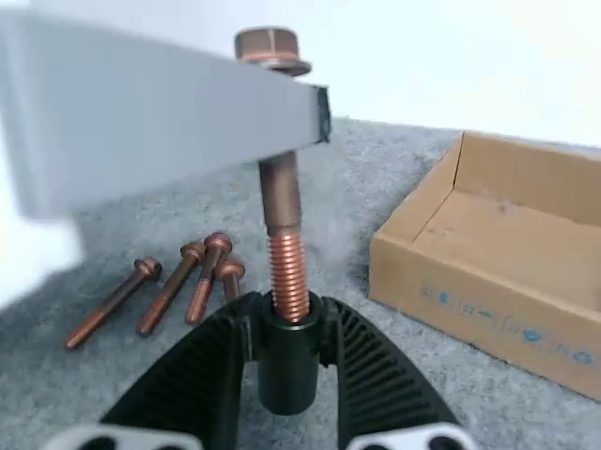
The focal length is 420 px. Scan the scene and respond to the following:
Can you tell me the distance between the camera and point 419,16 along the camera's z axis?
40.0cm

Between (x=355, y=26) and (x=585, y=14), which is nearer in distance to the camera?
(x=585, y=14)

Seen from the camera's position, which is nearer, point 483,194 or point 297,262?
point 297,262

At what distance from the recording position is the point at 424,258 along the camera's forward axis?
22.4 centimetres

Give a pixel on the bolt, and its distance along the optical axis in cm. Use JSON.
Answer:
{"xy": [279, 202], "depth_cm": 11.2}

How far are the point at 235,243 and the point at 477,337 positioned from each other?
18.1cm

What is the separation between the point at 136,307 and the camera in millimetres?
278

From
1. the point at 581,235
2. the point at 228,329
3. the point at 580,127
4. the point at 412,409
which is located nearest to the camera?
the point at 412,409

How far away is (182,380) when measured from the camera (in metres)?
0.088

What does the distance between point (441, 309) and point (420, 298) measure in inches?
0.51

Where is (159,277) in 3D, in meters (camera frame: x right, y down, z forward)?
(-0.107, 0.036, 0.298)

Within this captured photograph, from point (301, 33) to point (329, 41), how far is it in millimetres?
32

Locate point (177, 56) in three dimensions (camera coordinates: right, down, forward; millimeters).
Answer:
(-20, -24, 62)

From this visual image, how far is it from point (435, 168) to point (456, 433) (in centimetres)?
24.0

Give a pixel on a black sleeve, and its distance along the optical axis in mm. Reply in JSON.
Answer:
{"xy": [286, 361], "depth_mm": 116}

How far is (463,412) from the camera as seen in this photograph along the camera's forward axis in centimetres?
20.8

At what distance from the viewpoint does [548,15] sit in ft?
1.178

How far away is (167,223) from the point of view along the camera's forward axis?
35.0 cm

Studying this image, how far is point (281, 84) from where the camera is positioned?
9.1cm
